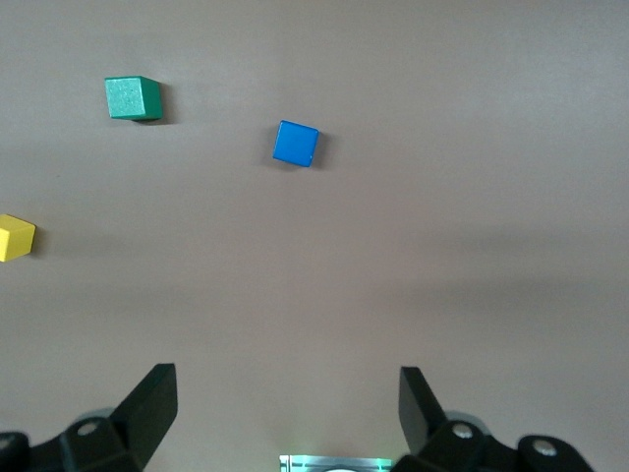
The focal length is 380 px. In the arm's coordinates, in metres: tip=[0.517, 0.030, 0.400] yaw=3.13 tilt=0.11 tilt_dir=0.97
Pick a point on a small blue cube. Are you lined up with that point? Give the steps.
Small blue cube: at (296, 142)
Where the gripper would land: (324, 219)
Offset right in the picture ≈ -0.033 m
Offset up in the picture ≈ 0.111 m
Picture right, in the arm's axes = (cos(yaw), sin(yaw)) = (cos(3.13), sin(3.13)) = (-1.000, 0.012)
Picture up, in the arm's axes = (-sin(yaw), cos(yaw)) = (-0.012, -1.000)
Move = offset right * picture right + offset up * picture up = -0.033 * (-1.000, 0.012) + 0.111 * (-0.012, -1.000) = (0.032, -0.111) m
New position = tip + move = (0.517, 0.030) + (0.032, -0.111) = (0.549, -0.081) m
Distance to move = sqrt(0.032^2 + (-0.111)^2) = 0.116 m
Lined up (within 0.02 m)? 0.116 >= 0.02, so no
